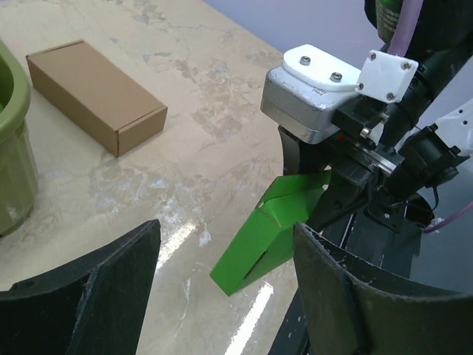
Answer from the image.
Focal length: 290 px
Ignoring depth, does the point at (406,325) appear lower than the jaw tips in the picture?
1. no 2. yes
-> 2
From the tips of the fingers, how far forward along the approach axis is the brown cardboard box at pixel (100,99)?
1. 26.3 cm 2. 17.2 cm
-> 1
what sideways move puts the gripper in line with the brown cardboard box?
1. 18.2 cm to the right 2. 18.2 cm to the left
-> 2
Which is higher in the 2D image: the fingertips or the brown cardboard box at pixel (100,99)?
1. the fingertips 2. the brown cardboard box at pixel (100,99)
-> 2
